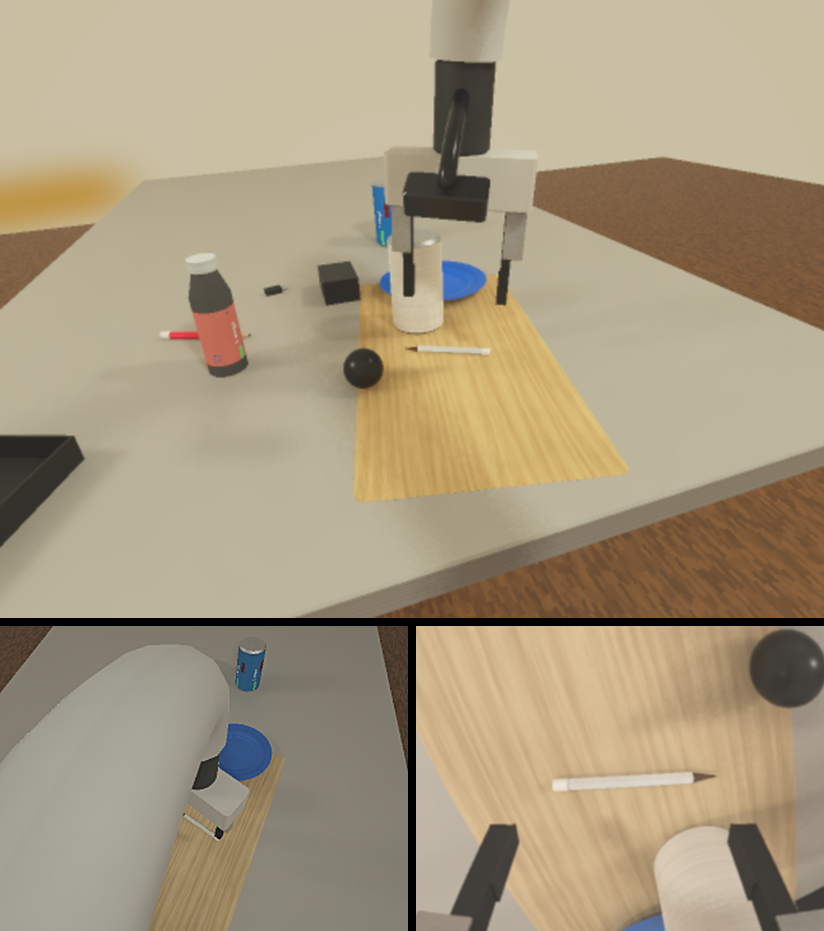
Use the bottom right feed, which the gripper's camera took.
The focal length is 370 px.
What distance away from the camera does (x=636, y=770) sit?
22.8 centimetres

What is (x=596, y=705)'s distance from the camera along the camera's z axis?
0.207 metres

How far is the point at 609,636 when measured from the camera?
0.188 meters

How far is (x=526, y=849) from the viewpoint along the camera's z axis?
0.255 m

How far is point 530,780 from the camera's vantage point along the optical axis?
22.8 centimetres

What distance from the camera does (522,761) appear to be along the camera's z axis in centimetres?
22.1

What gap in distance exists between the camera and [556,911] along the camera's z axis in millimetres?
289

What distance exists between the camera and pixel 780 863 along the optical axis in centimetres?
27.8
